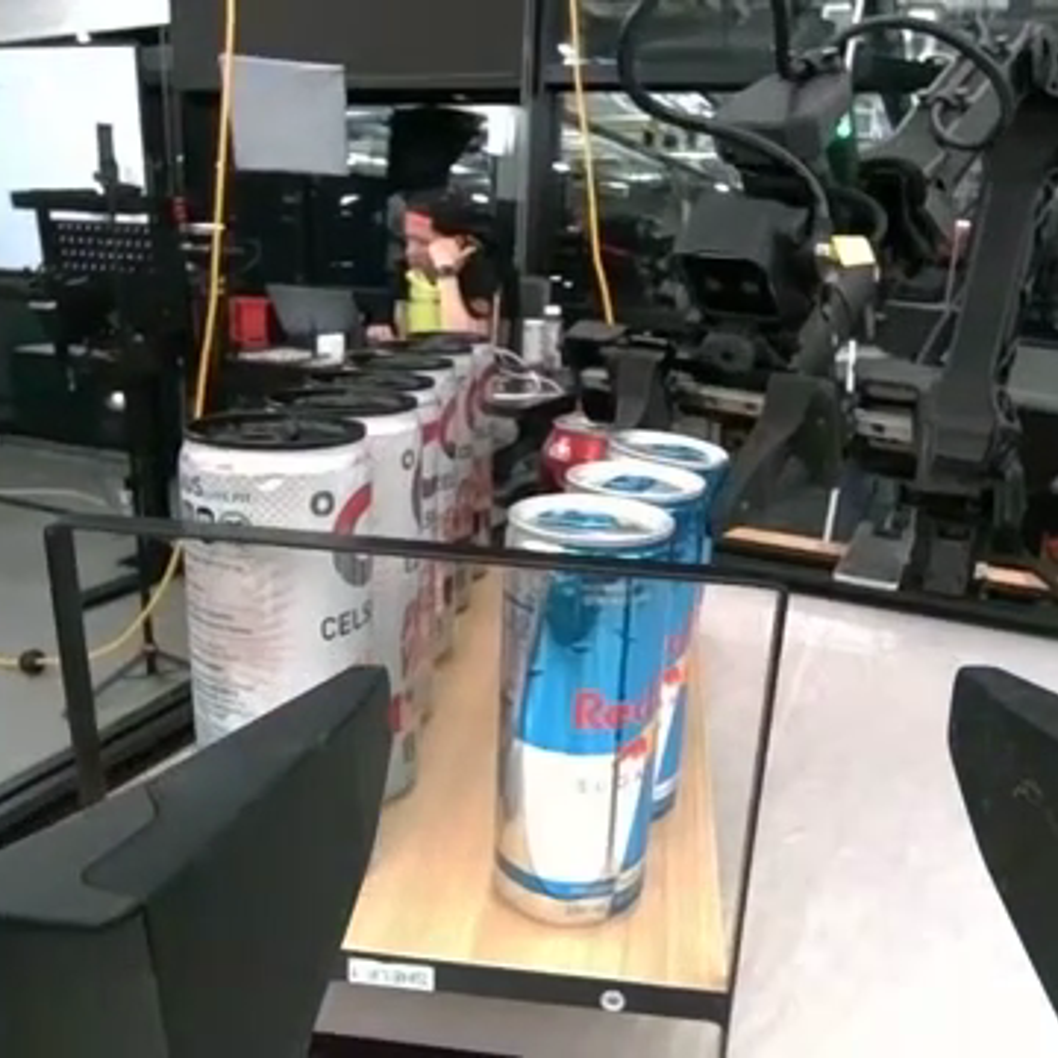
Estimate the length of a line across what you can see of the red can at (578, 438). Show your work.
True size ≈ 3.8 cm
Opposite edges: (542, 466), (599, 424)
Apparent size = √((599 − 542)² + (466 − 424)²) = 71 px
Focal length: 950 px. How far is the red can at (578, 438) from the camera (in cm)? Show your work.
Depth = focal length × true size ÷ apparent size = 950 × 3.8 ÷ 71 = 50.8 cm
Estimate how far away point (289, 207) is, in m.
3.27
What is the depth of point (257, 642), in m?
0.28
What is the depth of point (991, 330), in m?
0.68
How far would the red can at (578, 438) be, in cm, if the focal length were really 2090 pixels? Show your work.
Depth = focal length × true size ÷ apparent size = 2090 × 3.8 ÷ 71 = 111.9 cm
